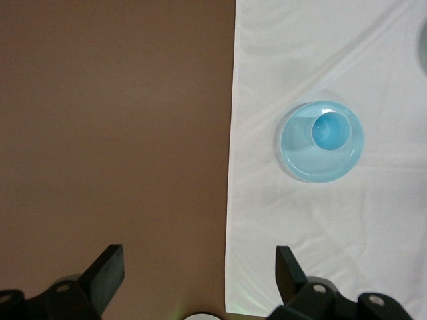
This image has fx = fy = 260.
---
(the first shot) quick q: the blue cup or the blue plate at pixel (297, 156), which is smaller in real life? The blue cup
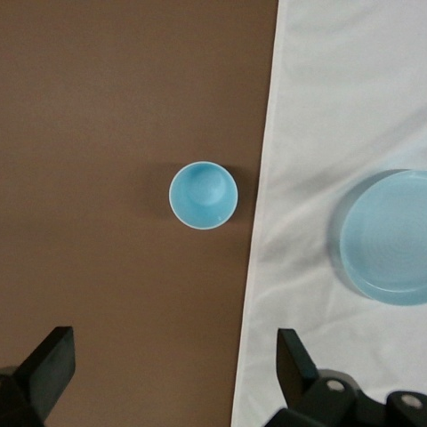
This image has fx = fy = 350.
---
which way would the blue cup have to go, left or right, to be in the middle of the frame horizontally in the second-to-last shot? Left
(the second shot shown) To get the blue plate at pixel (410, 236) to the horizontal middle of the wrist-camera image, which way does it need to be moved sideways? Left
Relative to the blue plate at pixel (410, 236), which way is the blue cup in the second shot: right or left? Left
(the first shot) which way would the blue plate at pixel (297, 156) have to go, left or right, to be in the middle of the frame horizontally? Left
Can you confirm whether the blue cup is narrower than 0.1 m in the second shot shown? Yep
